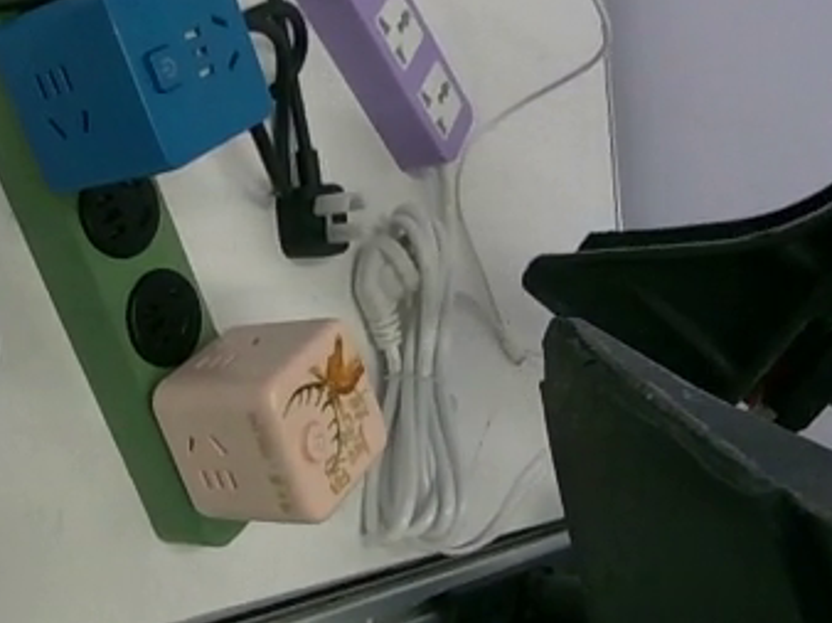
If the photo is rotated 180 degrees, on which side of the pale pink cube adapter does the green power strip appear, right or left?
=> Right.
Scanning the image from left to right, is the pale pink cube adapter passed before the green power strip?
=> No.
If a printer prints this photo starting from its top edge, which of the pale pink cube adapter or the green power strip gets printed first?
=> The green power strip.
